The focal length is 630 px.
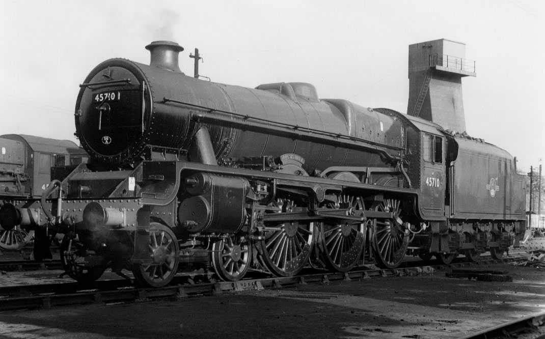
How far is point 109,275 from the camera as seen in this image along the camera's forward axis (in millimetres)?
12852

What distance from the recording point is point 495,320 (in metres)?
7.74

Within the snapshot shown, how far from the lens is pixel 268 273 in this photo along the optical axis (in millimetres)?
11258

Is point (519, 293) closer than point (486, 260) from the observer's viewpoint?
Yes

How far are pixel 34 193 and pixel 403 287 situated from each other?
14129 mm

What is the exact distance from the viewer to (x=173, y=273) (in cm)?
937

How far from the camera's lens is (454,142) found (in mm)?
16359

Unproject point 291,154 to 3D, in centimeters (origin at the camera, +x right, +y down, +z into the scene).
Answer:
(35, -27, 1178)

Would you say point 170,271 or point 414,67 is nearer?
point 170,271

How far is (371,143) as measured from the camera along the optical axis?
1397cm

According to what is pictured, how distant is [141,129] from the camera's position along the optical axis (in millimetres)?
9359

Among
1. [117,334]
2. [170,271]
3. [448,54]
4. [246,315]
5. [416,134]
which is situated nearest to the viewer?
[117,334]

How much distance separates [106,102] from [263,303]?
13.0ft

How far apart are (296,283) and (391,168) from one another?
186 inches

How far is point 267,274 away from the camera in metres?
11.8

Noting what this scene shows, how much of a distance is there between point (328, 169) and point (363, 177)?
1.56 m

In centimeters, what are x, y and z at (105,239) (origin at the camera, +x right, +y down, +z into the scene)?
(-231, 98, 879)

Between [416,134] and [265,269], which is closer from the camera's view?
[265,269]

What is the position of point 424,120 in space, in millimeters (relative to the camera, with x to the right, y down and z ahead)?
(4109, -1328, 17141)

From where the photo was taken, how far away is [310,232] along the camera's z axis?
12094mm

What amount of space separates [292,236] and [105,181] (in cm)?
375

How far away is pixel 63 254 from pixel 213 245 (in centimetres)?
230

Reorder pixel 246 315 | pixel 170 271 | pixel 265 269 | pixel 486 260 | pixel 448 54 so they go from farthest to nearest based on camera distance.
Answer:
pixel 448 54, pixel 486 260, pixel 265 269, pixel 170 271, pixel 246 315
